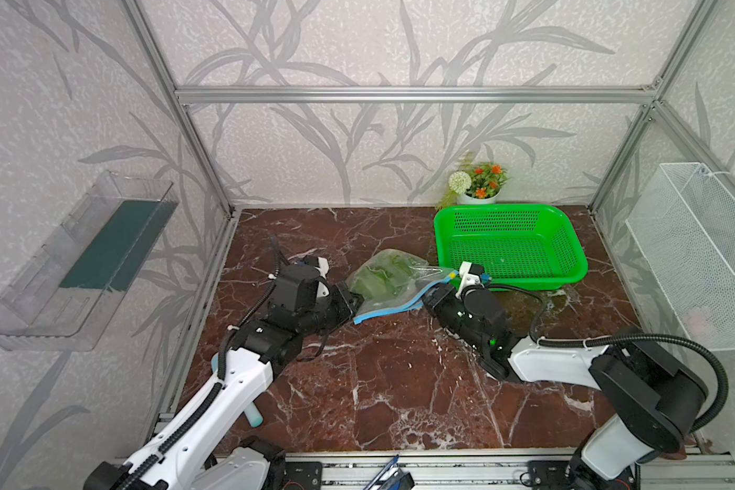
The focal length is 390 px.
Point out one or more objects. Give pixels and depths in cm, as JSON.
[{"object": "small flower pot", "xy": [482, 184], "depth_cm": 109.2}, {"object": "blue clip tool", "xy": [386, 486], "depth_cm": 72.4}, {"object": "white wire basket", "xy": [715, 291], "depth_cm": 79.0}]
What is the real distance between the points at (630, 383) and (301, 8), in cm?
91.0
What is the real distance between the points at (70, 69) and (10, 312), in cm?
42.3
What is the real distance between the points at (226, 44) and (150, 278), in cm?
56.9
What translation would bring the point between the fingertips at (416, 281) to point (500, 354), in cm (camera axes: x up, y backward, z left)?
-10.9, 18.3, -13.6
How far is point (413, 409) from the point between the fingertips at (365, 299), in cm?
27.3
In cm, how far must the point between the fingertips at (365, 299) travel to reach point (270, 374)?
28.4
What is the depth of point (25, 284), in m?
0.598
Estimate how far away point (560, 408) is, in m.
0.844
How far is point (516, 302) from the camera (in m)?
1.002
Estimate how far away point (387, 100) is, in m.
0.998
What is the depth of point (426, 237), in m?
1.158
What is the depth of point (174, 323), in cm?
99.6
